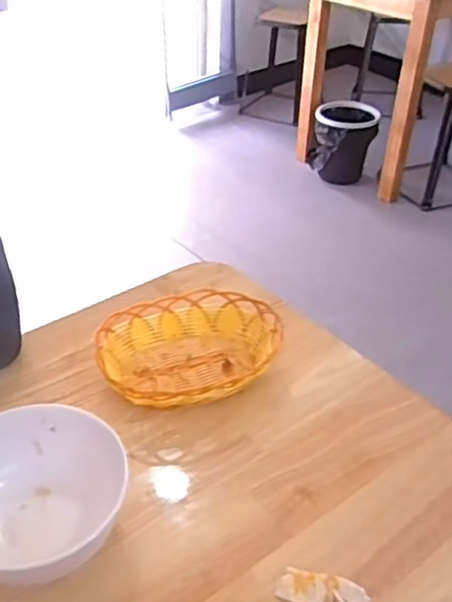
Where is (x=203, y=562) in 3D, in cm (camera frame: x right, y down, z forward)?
(-1.7, 20.6, 48.6)

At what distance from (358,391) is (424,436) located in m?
0.080

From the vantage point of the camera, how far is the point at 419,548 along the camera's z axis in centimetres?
51.3

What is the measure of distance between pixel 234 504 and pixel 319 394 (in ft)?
0.554

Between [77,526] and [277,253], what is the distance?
1902 mm

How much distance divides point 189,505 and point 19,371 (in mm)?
247

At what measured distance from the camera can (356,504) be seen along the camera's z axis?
0.543m

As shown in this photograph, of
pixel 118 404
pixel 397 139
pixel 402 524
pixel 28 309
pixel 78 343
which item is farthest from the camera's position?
pixel 397 139

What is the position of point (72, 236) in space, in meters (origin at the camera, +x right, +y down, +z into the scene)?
(-0.577, -0.238, 2.375)

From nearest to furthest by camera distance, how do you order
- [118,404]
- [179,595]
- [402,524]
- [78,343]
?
1. [179,595]
2. [402,524]
3. [118,404]
4. [78,343]

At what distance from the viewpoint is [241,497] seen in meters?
0.533

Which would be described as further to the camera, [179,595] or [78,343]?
[78,343]

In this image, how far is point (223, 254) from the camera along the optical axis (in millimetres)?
2338

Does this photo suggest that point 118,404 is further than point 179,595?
Yes

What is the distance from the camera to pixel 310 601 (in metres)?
0.456

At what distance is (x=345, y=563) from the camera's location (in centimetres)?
49.5

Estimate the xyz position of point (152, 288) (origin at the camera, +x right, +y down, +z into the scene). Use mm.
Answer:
(-93, -15, 803)

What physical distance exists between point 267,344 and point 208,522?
0.686 ft

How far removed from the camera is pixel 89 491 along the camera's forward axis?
1.717 feet

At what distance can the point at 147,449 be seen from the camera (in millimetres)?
592

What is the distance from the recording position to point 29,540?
0.487 m

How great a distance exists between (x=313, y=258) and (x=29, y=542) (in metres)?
1.939

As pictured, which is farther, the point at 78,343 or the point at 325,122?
the point at 325,122
